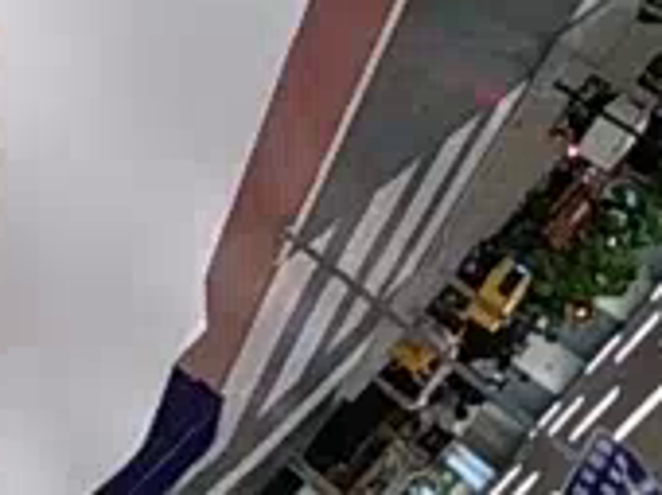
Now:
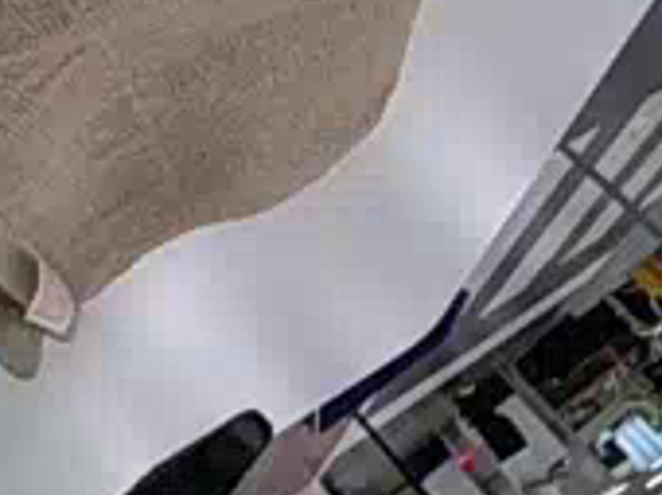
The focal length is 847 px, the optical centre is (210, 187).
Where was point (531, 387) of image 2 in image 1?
[320, 476]
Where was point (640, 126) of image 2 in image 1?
[374, 219]
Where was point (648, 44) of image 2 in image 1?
[366, 148]
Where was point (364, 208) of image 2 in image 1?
[15, 357]
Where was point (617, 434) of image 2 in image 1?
out of view
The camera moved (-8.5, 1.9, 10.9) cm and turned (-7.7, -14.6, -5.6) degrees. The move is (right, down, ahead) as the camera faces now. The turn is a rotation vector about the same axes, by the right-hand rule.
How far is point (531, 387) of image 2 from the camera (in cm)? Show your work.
Same point in image 1: (320, 476)
Lens distortion: small
With the camera's turn undone = (320, 476) rotated by (7.7, 14.6, 5.6) degrees = (518, 388)
Shift in x = 518 - 531 = -13 px
Pixels from centre = 518 - 210 = 308 px
Depth = (focal length * move right - pixels from centre * move ahead) / shift = (847 * (-8.5) - 308 * 10.9) / (-13) = (-7199.5 - 3357.2) / (-13) = -10556.7 / (-13) = 812.1 cm
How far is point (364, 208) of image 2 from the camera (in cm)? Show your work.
Same point in image 1: (15, 357)
Lens distortion: small
With the camera's turn undone = (15, 357) rotated by (7.7, 14.6, 5.6) degrees = (226, 229)
Shift in x = 226 - 364 = -138 px
Pixels from centre = 226 - 210 = 16 px
Depth = (focal length * move right - pixels from centre * move ahead) / shift = (847 * (-8.5) - 16 * 10.9) / (-138) = (-7199.5 - 174.4) / (-138) = -7373.9 / (-138) = 53.4 cm
